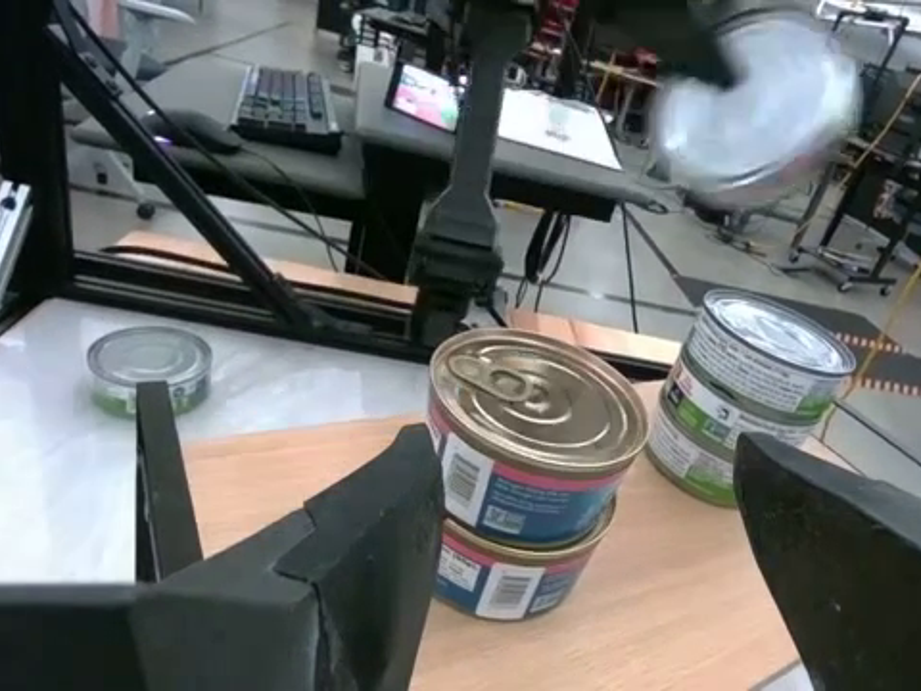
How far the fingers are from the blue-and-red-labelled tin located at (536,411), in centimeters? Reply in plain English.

Straight-line range from the fingertips to the blue-and-red-labelled tin located at (536,411): 11.5 centimetres.

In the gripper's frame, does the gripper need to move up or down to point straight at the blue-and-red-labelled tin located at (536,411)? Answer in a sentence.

In gripper coordinates, the vertical direction toward the blue-and-red-labelled tin located at (536,411) is down.

